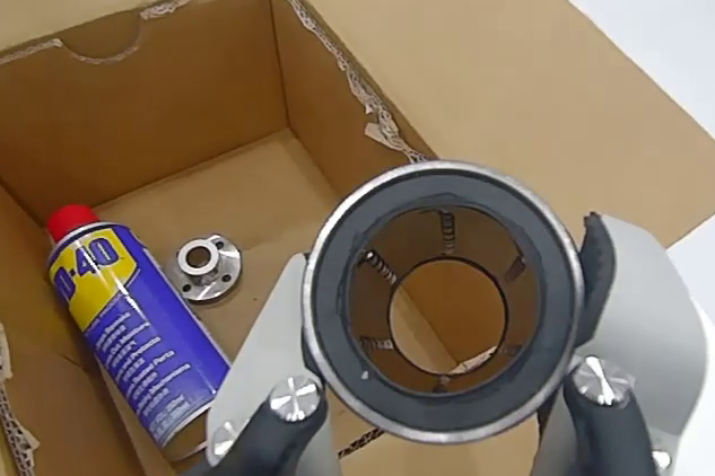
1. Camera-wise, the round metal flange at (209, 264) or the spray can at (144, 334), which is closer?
spray can
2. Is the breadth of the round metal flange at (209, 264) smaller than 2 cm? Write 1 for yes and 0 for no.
0
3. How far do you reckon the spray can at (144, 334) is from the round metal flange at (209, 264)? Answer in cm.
8.3
